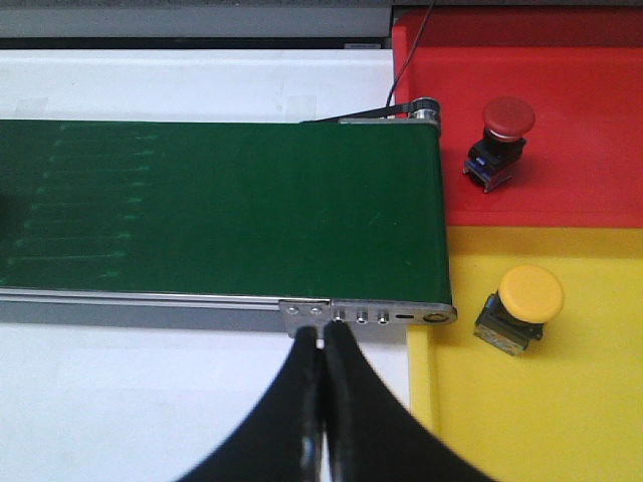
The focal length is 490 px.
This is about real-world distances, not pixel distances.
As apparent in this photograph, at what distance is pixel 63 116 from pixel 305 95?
0.247m

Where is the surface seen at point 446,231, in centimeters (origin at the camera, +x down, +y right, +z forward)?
(0.1, 8.9, 34.4)

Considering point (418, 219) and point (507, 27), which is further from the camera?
point (507, 27)

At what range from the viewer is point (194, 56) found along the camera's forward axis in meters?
0.542

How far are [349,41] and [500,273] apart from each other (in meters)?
0.302

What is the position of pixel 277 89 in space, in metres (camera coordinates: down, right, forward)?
(-0.144, -0.041, 0.511)

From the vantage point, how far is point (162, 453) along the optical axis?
0.343 metres

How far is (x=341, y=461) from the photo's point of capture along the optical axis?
2.67 inches

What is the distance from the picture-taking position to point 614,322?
14.48 inches

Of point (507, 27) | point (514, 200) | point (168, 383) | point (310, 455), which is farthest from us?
point (507, 27)

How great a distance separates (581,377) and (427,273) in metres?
0.138

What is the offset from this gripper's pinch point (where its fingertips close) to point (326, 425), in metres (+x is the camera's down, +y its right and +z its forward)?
(0.005, -0.001, -0.023)

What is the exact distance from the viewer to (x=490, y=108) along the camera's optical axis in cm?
37.7

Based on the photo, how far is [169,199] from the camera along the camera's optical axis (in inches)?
14.23

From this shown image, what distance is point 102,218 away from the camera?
35.6 centimetres

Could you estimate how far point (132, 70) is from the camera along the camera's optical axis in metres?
0.536

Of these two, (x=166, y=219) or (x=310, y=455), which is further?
(x=166, y=219)

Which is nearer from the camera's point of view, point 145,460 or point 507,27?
point 145,460

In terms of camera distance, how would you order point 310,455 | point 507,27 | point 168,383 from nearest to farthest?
point 310,455, point 168,383, point 507,27

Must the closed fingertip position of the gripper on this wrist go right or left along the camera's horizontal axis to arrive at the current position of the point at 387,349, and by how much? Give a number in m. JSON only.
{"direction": "right", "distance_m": 0.049}

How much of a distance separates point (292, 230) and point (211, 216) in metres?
0.060

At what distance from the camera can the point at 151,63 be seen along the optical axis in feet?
1.771

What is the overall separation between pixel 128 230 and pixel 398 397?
0.225 m

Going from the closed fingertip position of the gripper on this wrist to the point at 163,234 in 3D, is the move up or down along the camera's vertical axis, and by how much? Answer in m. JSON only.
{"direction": "up", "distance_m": 0.028}

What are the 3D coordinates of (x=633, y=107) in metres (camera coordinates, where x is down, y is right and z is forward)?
(-0.114, 0.297, 0.469)

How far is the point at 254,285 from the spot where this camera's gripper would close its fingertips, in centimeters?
21.3

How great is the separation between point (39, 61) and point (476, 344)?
53.6 cm
